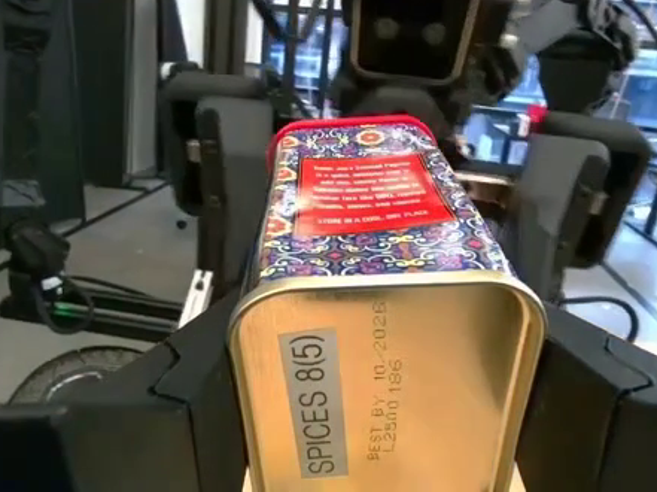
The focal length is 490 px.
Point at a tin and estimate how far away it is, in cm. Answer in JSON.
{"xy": [388, 321], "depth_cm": 7.5}
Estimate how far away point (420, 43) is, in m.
0.19
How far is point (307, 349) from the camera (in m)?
0.08
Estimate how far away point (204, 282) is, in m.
0.55
